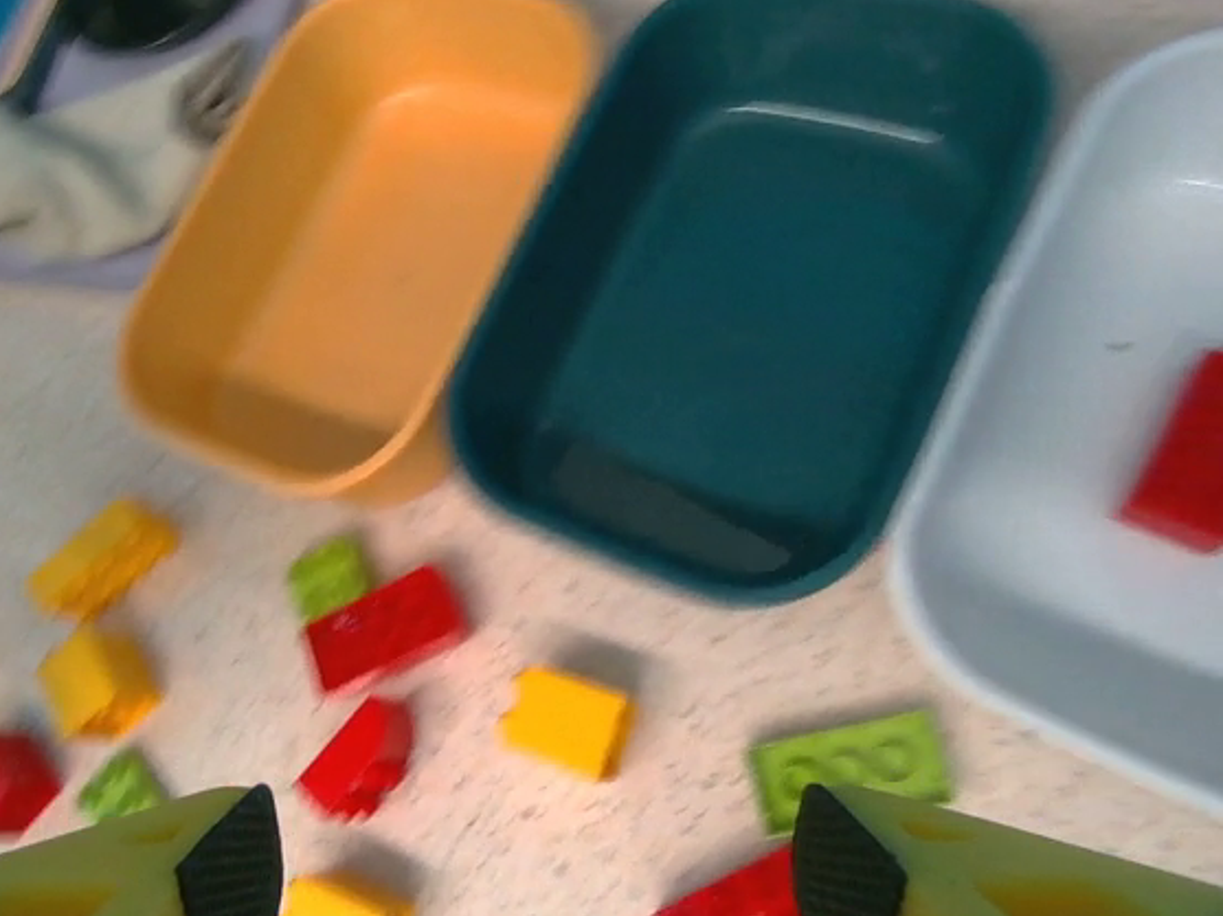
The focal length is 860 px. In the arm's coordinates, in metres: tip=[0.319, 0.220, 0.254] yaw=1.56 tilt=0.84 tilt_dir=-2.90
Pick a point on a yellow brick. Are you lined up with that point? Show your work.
Yellow brick: pixel (565, 721)
Going straight down, the gripper lands at: (714, 817)
Gap right in the image ≈ -0.048 m
Gap up in the image ≈ 0.033 m
Image right, in the arm's axes = (cos(yaw), sin(yaw)) = (cos(1.56), sin(1.56)) = (0.011, 1.000)
Image up, in the arm's axes = (-sin(yaw), cos(yaw)) = (-1.000, 0.011)
Move = gap right × image right + gap up × image up = -0.048 × (0.011, 1.000) + 0.033 × (-1.000, 0.011) = (-0.034, -0.048) m
Target = tip + move = (0.319, 0.220) + (-0.034, -0.048) = (0.285, 0.172) m
Distance to move = √((-0.034)² + (-0.048)²) = 0.059 m
Lined up (within 0.02 m)? 0.059 ≥ 0.02, so no
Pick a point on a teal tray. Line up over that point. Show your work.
Teal tray: pixel (760, 306)
Going straight down, the gripper lands at: (714, 817)
Gap right in the image ≈ 0.037 m
Gap up in the image ≈ 0.205 m
Image right, in the arm's axes = (cos(yaw), sin(yaw)) = (cos(1.56), sin(1.56)) = (0.011, 1.000)
Image up, in the arm's axes = (-sin(yaw), cos(yaw)) = (-1.000, 0.011)
Move = gap right × image right + gap up × image up = 0.037 × (0.011, 1.000) + 0.205 × (-1.000, 0.011) = (-0.205, 0.039) m
Target = tip + move = (0.319, 0.220) + (-0.205, 0.039) = (0.114, 0.259) m
Distance to move = √((-0.205)² + 0.039²) = 0.209 m
Lined up to begin with (within 0.02 m)? 0.209 ≥ 0.02, so no
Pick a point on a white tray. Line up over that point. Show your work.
White tray: pixel (1048, 523)
Going straight down, the gripper lands at: (714, 817)
Gap right in the image ≈ 0.128 m
Gap up in the image ≈ 0.099 m
Image right, in the arm's axes = (cos(yaw), sin(yaw)) = (cos(1.56), sin(1.56)) = (0.011, 1.000)
Image up, in the arm's axes = (-sin(yaw), cos(yaw)) = (-1.000, 0.011)
Move = gap right × image right + gap up × image up = 0.128 × (0.011, 1.000) + 0.099 × (-1.000, 0.011) = (-0.098, 0.129) m
Target = tip + move = (0.319, 0.220) + (-0.098, 0.129) = (0.221, 0.349) m
Distance to move = √((-0.098)² + 0.129²) = 0.162 m
Lined up to begin with (within 0.02 m)? 0.162 ≥ 0.02, so no
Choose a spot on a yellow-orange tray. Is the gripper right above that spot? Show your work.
Yellow-orange tray: pixel (354, 214)
Going straight down, the gripper lands at: (714, 817)
Gap right in the image ≈ -0.158 m
Gap up in the image ≈ 0.296 m
Image right, in the arm's axes = (cos(yaw), sin(yaw)) = (cos(1.56), sin(1.56)) = (0.011, 1.000)
Image up, in the arm's axes = (-sin(yaw), cos(yaw)) = (-1.000, 0.011)
Move = gap right × image right + gap up × image up = -0.158 × (0.011, 1.000) + 0.296 × (-1.000, 0.011) = (-0.298, -0.155) m
Target = tip + move = (0.319, 0.220) + (-0.298, -0.155) = (0.021, 0.065) m
Distance to move = √((-0.298)² + (-0.155)²) = 0.336 m
Lined up (within 0.02 m)? 0.336 ≥ 0.02, so no
